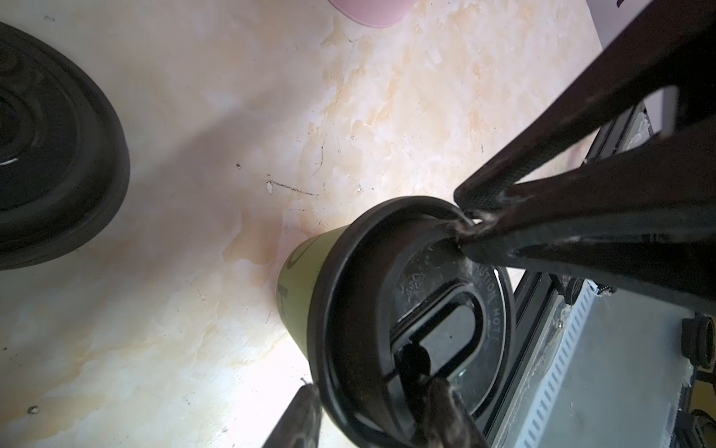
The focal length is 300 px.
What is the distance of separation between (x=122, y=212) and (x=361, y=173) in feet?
0.471

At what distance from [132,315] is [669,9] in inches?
8.79

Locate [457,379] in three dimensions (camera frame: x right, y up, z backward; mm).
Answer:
(34, -50, -102)

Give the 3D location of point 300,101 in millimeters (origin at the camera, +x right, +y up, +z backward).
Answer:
(-38, 77, -207)

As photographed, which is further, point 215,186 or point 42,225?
point 215,186

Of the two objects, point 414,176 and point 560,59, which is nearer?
point 414,176

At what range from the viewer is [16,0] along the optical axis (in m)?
0.144

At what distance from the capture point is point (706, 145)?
0.051m

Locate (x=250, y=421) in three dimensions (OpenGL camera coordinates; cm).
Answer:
(-6.4, -11.0, -18.3)

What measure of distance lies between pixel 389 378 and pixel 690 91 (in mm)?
98

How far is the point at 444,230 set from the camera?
0.101 m

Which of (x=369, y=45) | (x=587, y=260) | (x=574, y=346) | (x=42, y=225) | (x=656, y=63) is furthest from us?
(x=574, y=346)

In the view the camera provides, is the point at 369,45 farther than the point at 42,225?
Yes

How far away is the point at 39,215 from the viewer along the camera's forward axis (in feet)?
0.374

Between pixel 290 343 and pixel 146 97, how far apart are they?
0.503 ft

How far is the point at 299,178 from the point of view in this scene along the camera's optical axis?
0.204 m

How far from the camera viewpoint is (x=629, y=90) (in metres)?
0.069

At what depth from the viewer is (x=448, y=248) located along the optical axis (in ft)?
0.340

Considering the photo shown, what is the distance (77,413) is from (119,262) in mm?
66

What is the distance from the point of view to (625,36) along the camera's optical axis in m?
0.071

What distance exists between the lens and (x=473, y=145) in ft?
0.957

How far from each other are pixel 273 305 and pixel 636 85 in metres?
0.188

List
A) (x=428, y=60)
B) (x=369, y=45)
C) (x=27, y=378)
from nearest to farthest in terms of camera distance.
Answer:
(x=27, y=378)
(x=369, y=45)
(x=428, y=60)
